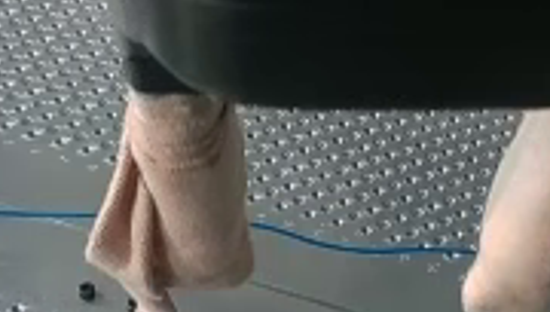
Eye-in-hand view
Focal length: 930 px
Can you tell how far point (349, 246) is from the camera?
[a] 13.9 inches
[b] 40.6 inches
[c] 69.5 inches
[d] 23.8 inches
d
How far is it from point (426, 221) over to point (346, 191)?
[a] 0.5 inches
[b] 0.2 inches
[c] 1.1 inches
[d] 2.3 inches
d
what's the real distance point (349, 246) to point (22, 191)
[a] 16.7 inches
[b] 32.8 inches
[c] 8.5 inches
c
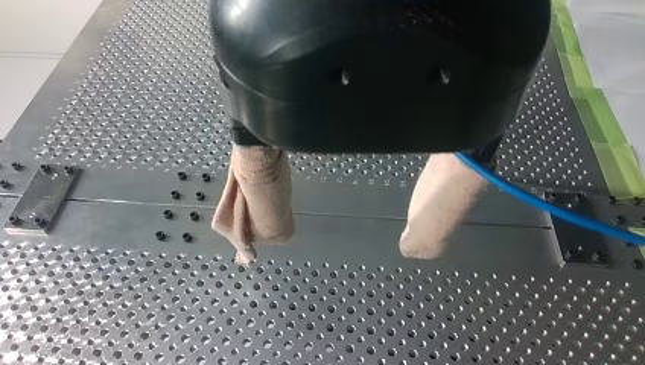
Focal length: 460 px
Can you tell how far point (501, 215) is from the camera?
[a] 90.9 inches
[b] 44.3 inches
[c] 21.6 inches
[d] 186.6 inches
c
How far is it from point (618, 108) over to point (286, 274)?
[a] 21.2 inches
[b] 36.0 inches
a
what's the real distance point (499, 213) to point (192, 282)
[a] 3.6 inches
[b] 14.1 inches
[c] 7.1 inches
b
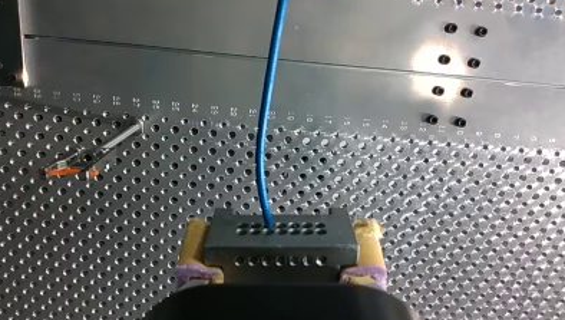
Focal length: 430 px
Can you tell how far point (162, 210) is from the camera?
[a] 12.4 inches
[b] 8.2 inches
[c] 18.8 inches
c
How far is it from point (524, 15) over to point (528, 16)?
0.2 inches
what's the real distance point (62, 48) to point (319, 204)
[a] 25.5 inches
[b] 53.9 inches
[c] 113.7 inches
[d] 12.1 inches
d
